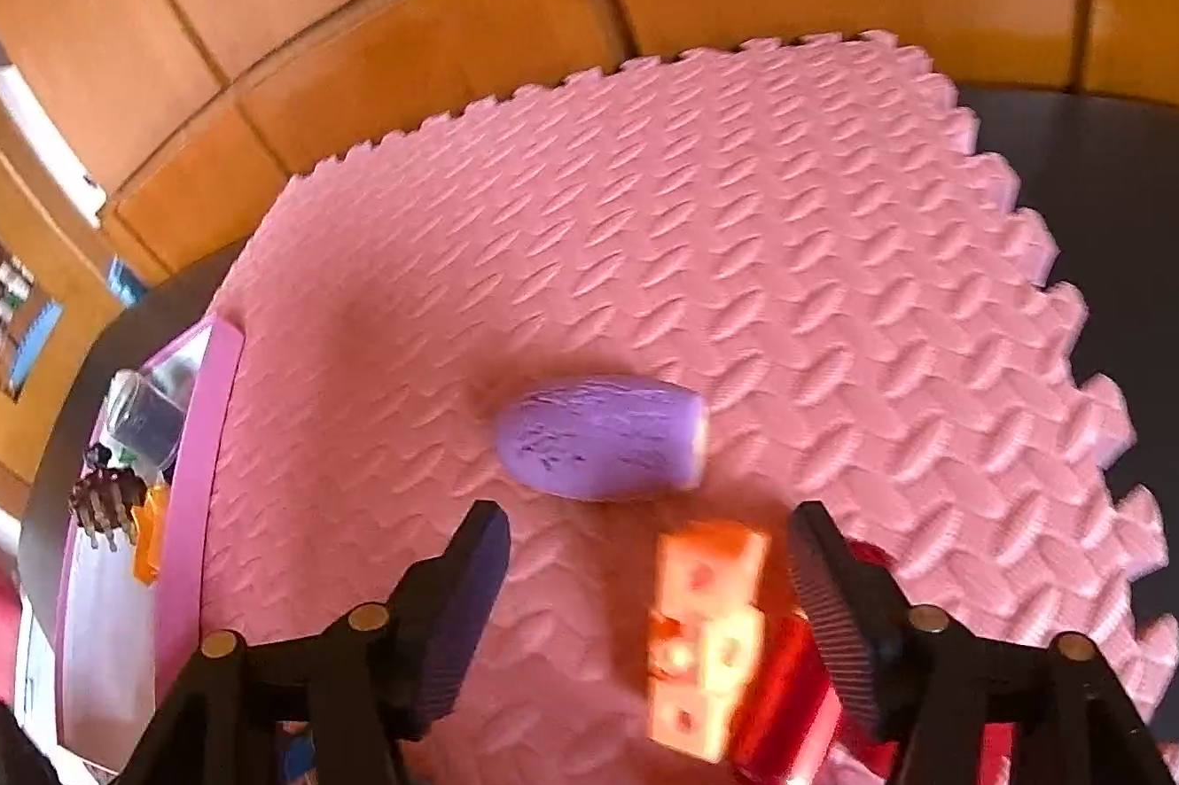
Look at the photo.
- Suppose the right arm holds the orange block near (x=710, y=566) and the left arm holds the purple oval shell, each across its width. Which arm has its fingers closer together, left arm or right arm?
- right arm
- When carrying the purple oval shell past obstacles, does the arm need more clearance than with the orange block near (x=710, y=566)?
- yes
